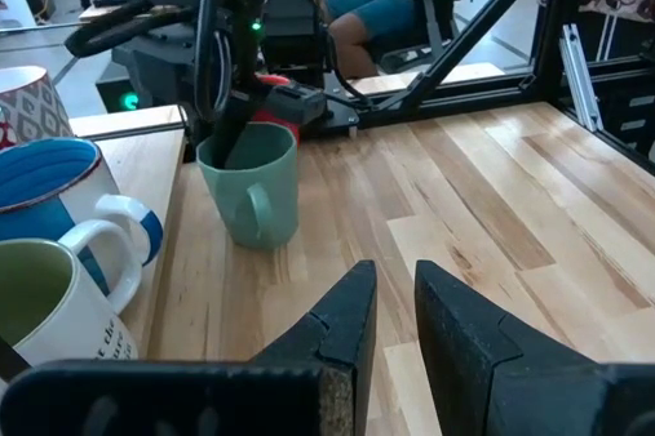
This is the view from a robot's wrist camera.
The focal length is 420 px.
Q: How far does the green mug near column 253, row 186 sit to either side of the jaws, in inches? Count right as positive.
A: -4.1
Q: How far ahead of the fingertips is the patterned mug near column 16, row 87, measured along the gripper's pointing direction, in inches?
A: 11.5
Q: What's the approach-axis offset to the green mug near column 253, row 186 from the fingertips, in inches?
A: 9.8
